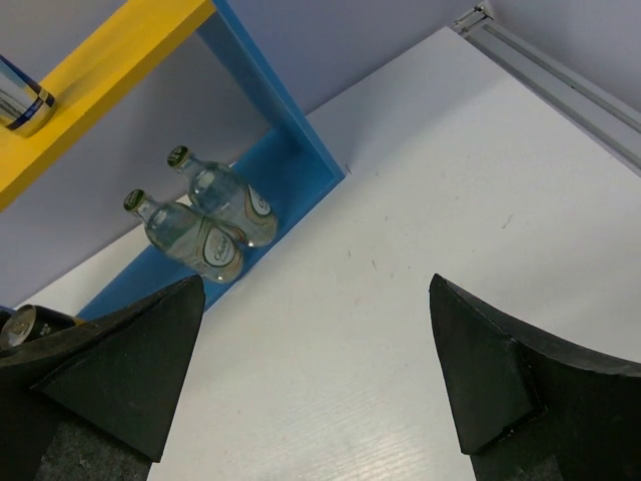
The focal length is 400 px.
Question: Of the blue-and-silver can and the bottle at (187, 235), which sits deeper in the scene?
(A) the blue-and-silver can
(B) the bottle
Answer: B

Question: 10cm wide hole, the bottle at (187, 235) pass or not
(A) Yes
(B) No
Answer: A

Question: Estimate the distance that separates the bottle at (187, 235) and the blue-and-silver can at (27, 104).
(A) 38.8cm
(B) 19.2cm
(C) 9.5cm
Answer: B

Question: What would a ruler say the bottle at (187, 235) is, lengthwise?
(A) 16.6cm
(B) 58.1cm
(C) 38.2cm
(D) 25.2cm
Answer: A

